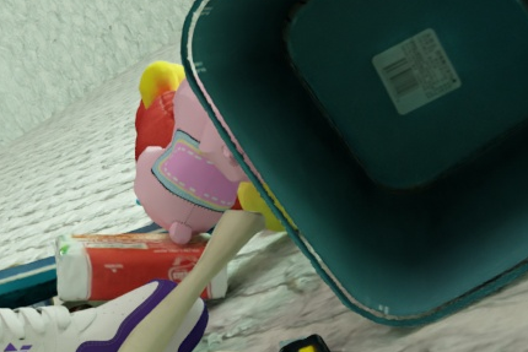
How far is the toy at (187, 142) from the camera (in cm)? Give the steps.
Endpoints: (149, 64), (216, 212)
Physical size ≈ 13.8 cm
Apparent size = √((216 - 149)² + (212 - 64)²) = 162 px
Focal length ≈ 1130 px
Distance from the camera = focal length · physical size / apparent size = 1130 · 13.8 / 162 = 96.3 cm
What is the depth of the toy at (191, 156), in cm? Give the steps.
Endpoints: (146, 70), (233, 209)
Physical size ≈ 10.9 cm
Apparent size = √((233 - 146)² + (209 - 70)²) = 164 px
Distance from the camera = focal length · physical size / apparent size = 1130 · 10.9 / 164 = 75.1 cm
